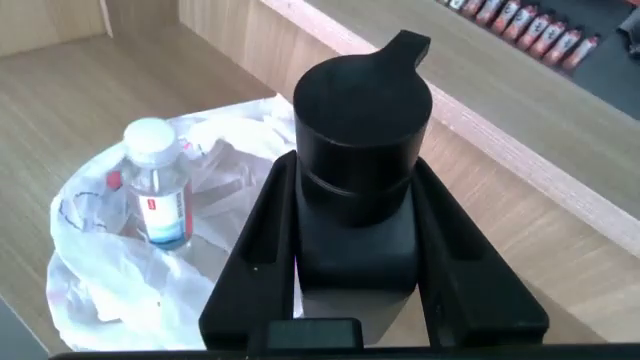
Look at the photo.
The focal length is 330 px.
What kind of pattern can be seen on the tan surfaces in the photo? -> The tan surfaces have a streaky wood-grain pattern.
When you look at this photo, can you tell me which of the two, the spot at pixel 230,27 or the spot at pixel 73,78, is positioned farther away from the camera that took it? -> The spot at pixel 230,27.
Is the bag at pixel 110,270 nearer to the camera than the spot at pixel 111,24, or the other way round? -> The bag at pixel 110,270.
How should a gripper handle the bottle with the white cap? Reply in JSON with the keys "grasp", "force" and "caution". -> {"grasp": "close around the sides of the body, below the cap", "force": "gentle but firm", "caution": "keep it upright and avoid catching the thin material around it"}
How far apart are the spot at pixel 111,24 and the bag at pixel 110,270 in real space, point to point? In centimetres, please. -> 48.0 centimetres.
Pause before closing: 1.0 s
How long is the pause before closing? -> The pause before closing is 1.0 s.
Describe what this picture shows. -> A black gripper is seen close up above a wood-look surface, with a white-capped clear bottle sitting in a crumpled white plastic bag to the left and a row of small items with reddish labels at the top right.
How far off is the spot at pixel 130,98 from whoever took this picture? In centimetres, please. -> 49.6 centimetres.
